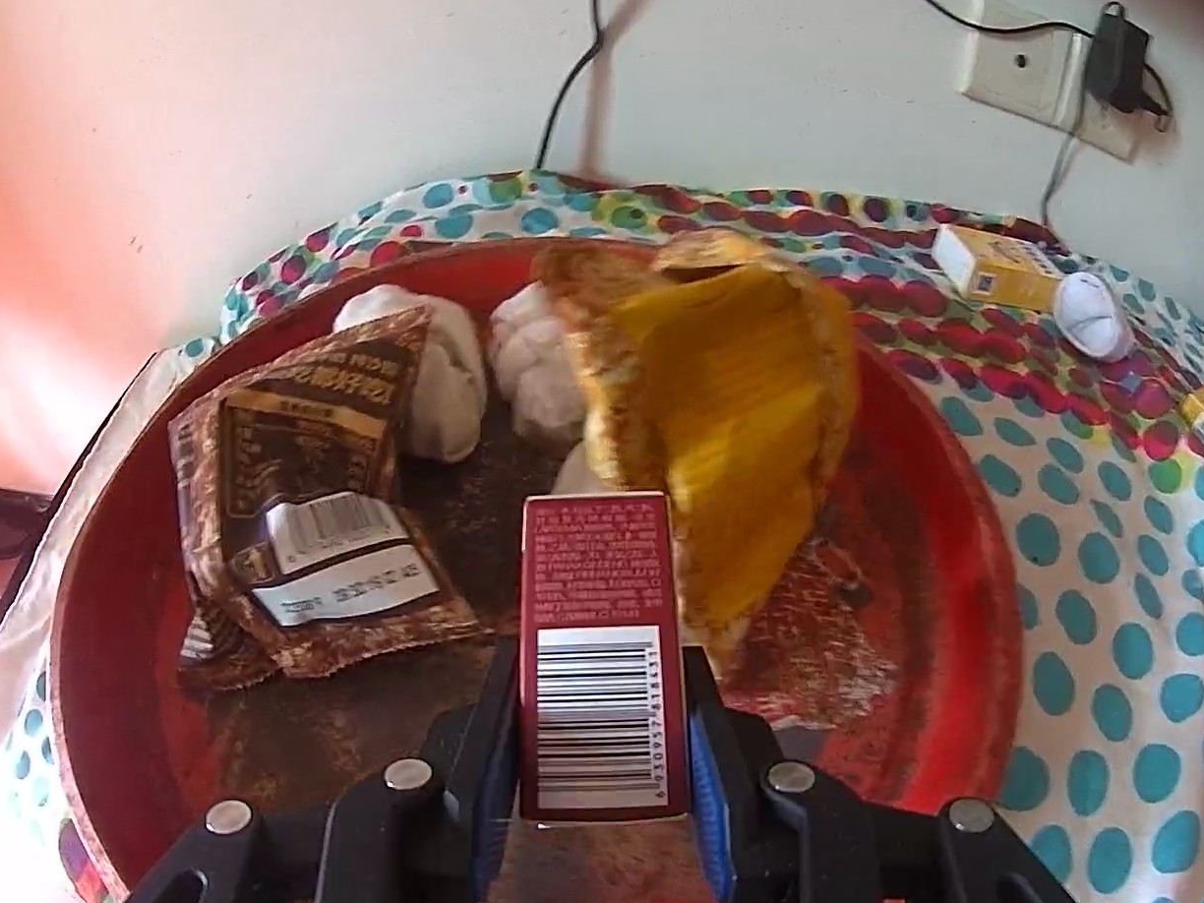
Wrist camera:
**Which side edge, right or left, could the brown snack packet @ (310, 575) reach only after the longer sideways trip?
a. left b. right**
b

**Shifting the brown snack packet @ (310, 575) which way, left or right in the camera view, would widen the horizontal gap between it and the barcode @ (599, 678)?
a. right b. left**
b

